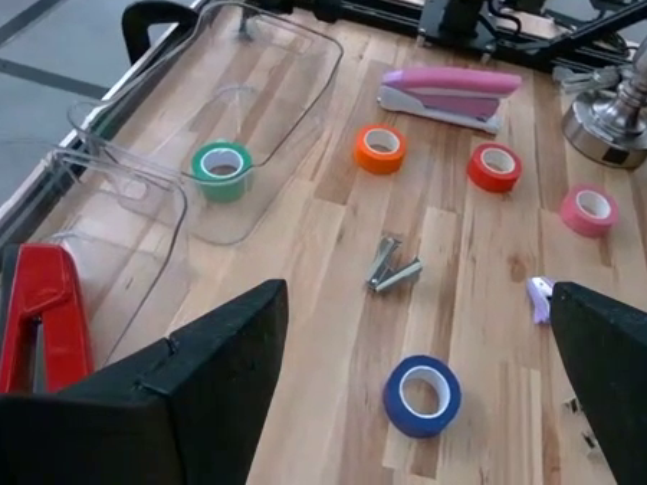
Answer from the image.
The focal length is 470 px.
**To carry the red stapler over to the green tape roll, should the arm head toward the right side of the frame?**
yes

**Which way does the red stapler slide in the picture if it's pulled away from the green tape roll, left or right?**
left

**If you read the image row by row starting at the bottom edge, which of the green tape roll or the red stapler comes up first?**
the red stapler

